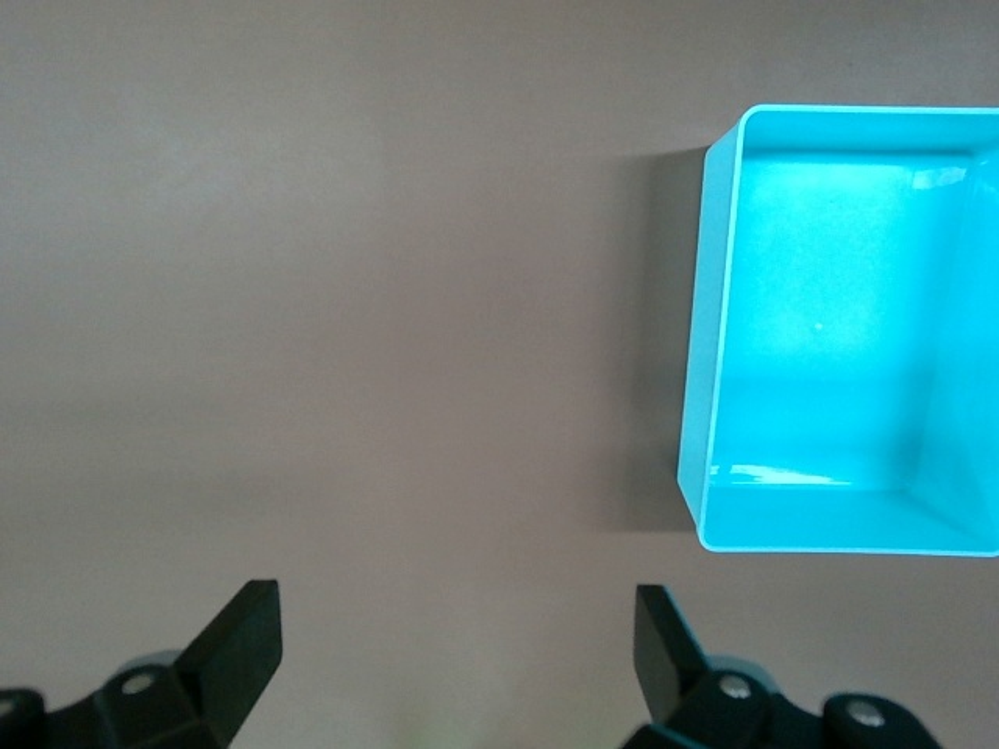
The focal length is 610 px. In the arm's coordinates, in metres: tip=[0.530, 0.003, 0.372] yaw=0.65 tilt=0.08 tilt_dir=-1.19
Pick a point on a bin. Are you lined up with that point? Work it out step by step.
Bin: at (709, 375)
Going straight down, the gripper lands at: (495, 365)
Offset right in the picture ≈ 0.160 m
Offset up in the picture ≈ 0.004 m
Picture right, in the arm's axes = (cos(yaw), sin(yaw)) = (cos(0.65), sin(0.65)) = (0.796, 0.605)
Picture up, in the arm's axes = (-sin(yaw), cos(yaw)) = (-0.605, 0.796)
Move = offset right × picture right + offset up × picture up = 0.160 × (0.796, 0.605) + 0.004 × (-0.605, 0.796) = (0.125, 0.100) m
New position = tip + move = (0.530, 0.003) + (0.125, 0.100) = (0.655, 0.103) m
Length of the move = √(0.125² + 0.100²) = 0.160 m
Lined up (within 0.02 m)? 0.160 ≥ 0.02, so no
